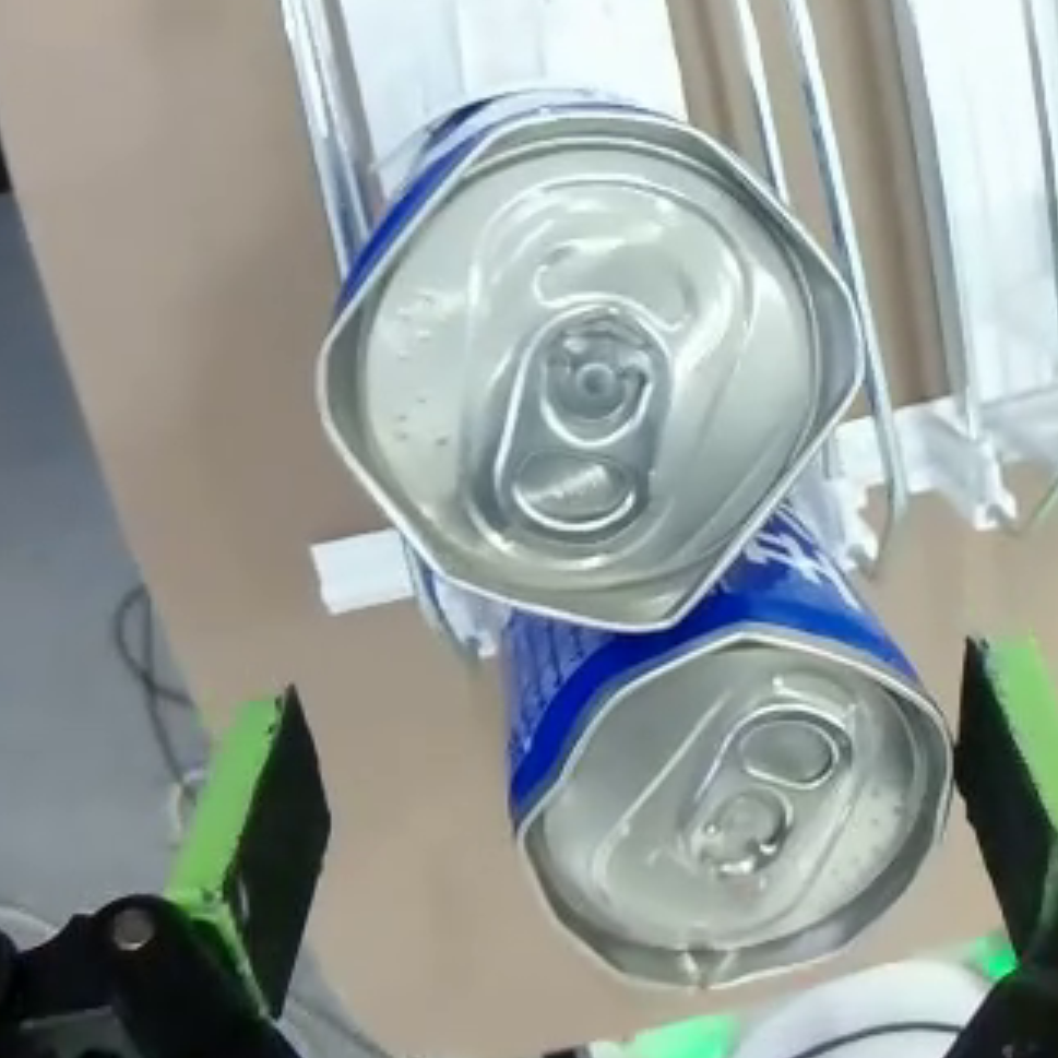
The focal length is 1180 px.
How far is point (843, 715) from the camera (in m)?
0.128
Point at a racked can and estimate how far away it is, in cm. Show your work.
Location: (732, 781)
Endpoints: (522, 843), (919, 688)
Size in pixels = √((919 - 522)² + (843 - 688)²) = 426 px
Real size ≈ 4.8 cm
Distance = focal length · real size / size in pixels = 1180 · 4.8 / 426 = 13.3 cm
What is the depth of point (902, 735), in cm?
12.9
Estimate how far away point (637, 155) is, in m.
0.112
